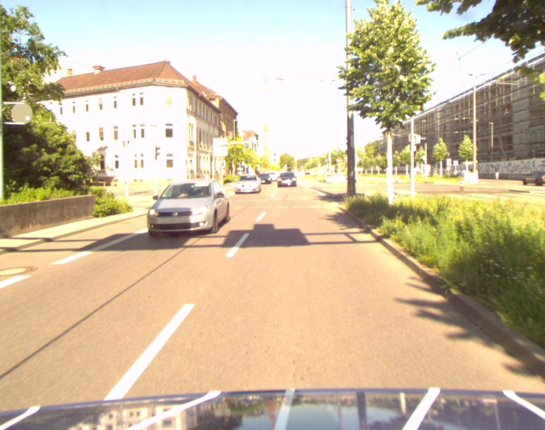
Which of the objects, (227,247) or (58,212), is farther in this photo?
(58,212)

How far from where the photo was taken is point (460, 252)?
20.5ft

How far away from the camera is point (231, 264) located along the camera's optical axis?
8155 mm

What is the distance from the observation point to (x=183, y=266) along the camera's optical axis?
810cm

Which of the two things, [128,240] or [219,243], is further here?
[128,240]

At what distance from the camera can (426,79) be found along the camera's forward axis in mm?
13595

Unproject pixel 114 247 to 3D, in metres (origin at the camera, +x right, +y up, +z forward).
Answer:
(-3.81, -0.74, 10.66)

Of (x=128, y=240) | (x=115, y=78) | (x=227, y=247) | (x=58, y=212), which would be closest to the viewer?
(x=227, y=247)

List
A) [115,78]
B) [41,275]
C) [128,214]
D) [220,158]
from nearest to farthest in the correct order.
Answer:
[41,275] < [128,214] < [115,78] < [220,158]

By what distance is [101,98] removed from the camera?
177ft

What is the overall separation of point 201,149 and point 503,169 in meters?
48.9

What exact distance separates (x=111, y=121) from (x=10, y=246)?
46.4 meters

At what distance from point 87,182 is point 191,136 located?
37966mm

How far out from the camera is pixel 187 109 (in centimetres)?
5110

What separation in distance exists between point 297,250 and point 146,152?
45113mm

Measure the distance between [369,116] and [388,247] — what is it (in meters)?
8.39

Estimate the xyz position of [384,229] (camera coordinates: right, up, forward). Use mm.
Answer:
(2455, -304, 9269)

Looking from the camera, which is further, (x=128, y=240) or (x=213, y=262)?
(x=128, y=240)

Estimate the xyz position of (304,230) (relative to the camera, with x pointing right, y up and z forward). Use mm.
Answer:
(946, -400, 12249)

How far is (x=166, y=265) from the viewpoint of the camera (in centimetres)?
830

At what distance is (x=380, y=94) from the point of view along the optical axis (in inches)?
626

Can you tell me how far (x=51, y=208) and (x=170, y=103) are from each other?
3987 centimetres

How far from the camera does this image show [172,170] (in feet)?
168
